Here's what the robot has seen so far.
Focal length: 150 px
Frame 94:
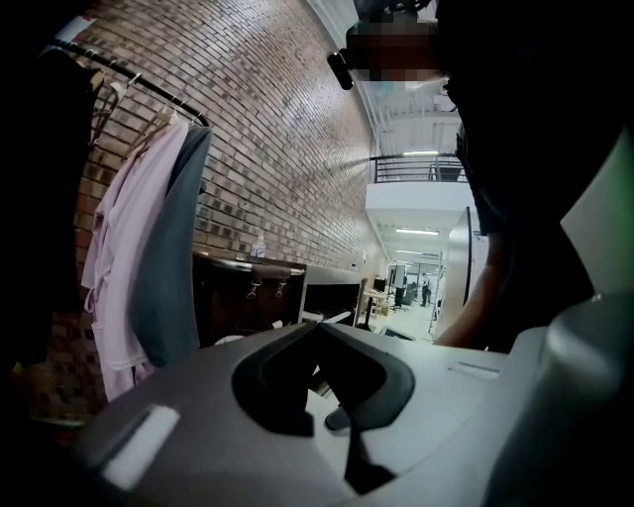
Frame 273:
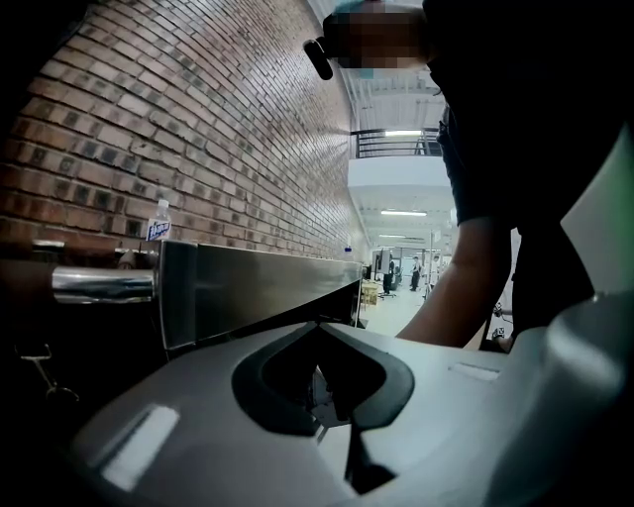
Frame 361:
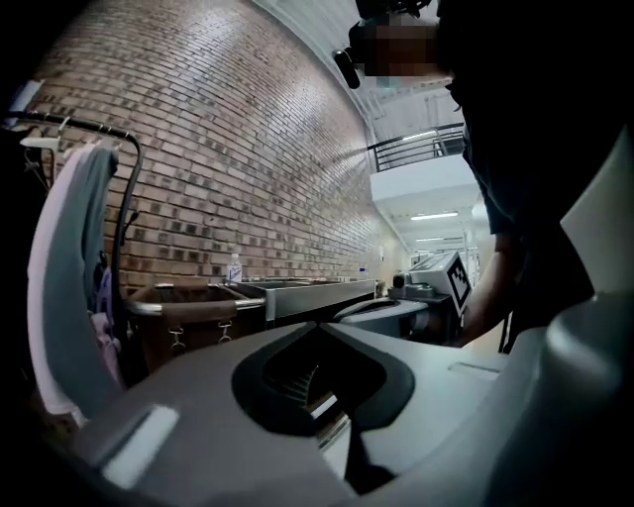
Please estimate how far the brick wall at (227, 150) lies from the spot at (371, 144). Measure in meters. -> 3.82 metres
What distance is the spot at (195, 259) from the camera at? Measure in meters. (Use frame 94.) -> 0.39 metres
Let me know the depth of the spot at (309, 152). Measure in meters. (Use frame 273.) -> 1.21 metres
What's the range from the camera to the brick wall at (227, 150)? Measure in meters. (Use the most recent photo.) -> 0.69 metres
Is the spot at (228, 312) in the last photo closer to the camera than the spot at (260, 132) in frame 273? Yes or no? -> Yes
